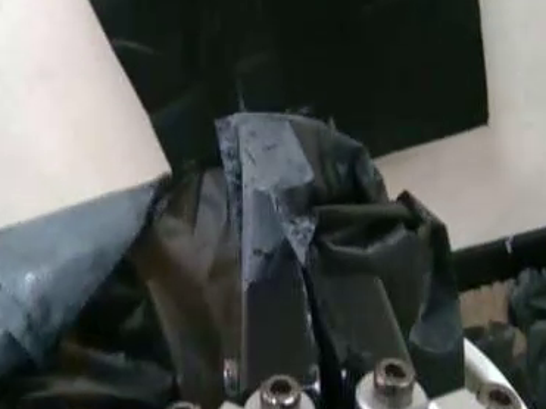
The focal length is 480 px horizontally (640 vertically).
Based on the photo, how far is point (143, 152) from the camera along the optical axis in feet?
1.807

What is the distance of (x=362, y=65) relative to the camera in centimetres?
44.0

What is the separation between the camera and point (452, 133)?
18.28 inches

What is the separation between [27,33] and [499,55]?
465 mm

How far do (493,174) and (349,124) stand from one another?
18.9 cm

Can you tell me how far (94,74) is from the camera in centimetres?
50.3

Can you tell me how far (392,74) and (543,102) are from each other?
17.5cm

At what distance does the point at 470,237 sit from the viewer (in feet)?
1.935

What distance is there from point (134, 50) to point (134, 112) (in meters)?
0.078

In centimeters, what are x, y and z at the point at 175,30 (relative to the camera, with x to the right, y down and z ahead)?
(-8.8, -11.8, 44.0)

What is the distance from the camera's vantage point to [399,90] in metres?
0.447

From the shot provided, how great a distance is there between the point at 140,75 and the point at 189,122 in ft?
0.188

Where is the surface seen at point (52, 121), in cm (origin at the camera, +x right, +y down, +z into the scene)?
(-25.1, -7.1, 53.8)

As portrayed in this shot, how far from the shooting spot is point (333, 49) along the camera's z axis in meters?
0.434

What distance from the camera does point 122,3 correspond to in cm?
43.2

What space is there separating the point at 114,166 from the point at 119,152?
0.020 m

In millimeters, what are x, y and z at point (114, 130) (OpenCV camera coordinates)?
(-179, -62, 538)

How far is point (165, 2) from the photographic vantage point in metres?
0.428
